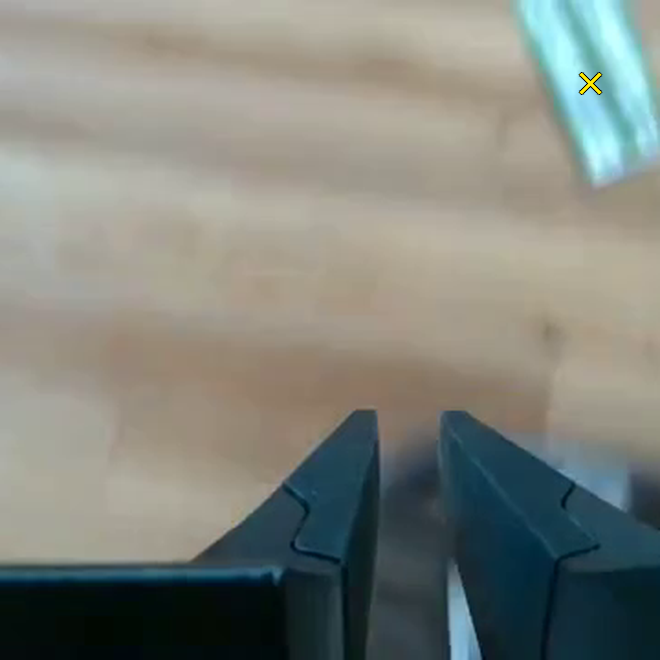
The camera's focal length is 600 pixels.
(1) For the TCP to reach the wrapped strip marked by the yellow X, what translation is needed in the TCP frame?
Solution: Right by 8.6 centimetres, up by 6.7 centimetres, forward by 17.6 centimetres
